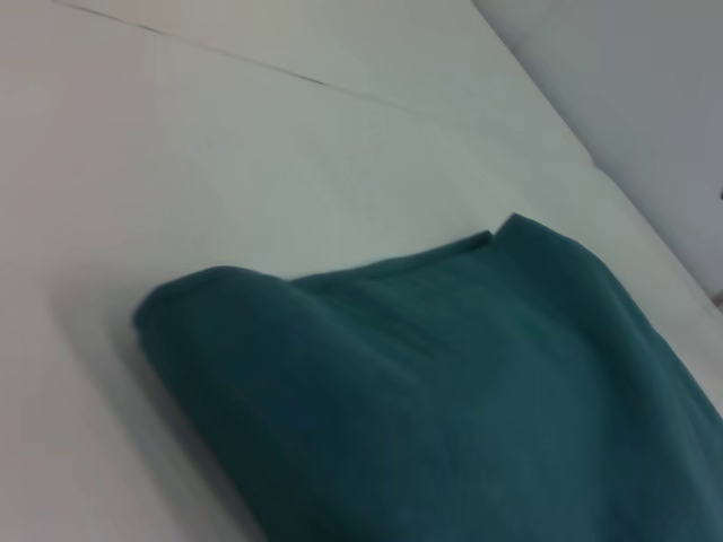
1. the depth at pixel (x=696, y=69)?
Seen from the camera, pixel (x=696, y=69) lies at a depth of 0.704 metres.
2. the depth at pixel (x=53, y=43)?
Seen from the camera, pixel (x=53, y=43) lies at a depth of 0.274 metres.
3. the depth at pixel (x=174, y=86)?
Seen from the camera, pixel (x=174, y=86) lies at a depth of 0.311 metres.
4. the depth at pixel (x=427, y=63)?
Seen from the camera, pixel (x=427, y=63) lies at a depth of 0.588 metres.
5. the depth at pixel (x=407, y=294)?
Seen from the camera, pixel (x=407, y=294) lies at a depth of 0.310 metres.
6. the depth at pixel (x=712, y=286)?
Seen from the camera, pixel (x=712, y=286) lies at a depth of 0.700 metres.
